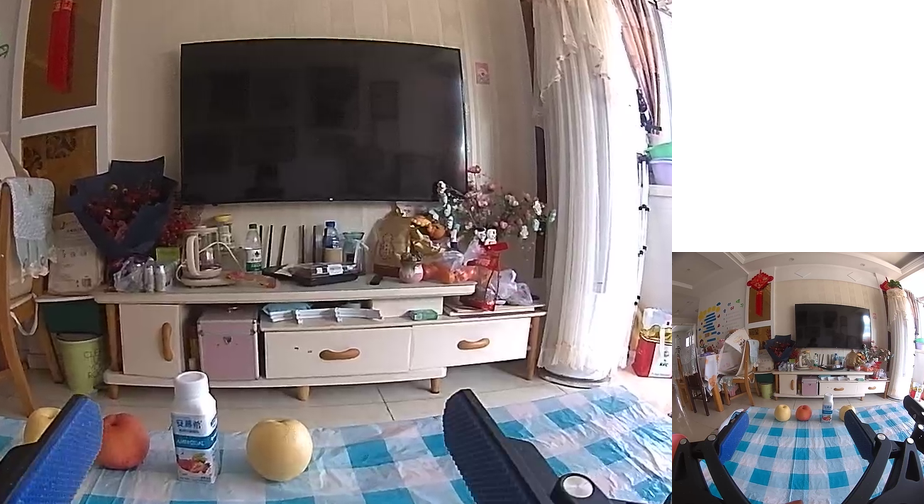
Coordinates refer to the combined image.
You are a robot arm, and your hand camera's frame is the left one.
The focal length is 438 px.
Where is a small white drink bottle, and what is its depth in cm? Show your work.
Position in the image: (196, 426)
Endpoints: (170, 427), (218, 426)
Size in the image = sqrt((218 - 170)^2 + (427 - 426)^2) = 48 px
True size ≈ 5.5 cm
Depth = focal length * true size / size in the image = 438 * 5.5 / 48 = 50.2 cm
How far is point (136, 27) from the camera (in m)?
1.674
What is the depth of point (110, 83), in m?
1.717
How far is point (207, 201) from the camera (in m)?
1.767
